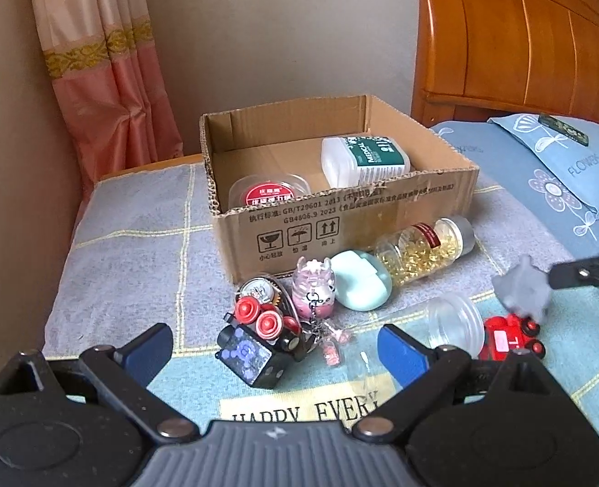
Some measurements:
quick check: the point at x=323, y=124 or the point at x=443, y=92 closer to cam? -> the point at x=323, y=124
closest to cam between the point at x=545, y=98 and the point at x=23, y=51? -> the point at x=23, y=51
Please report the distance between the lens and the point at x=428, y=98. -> 788 mm
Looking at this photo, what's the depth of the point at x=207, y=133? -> 383 mm
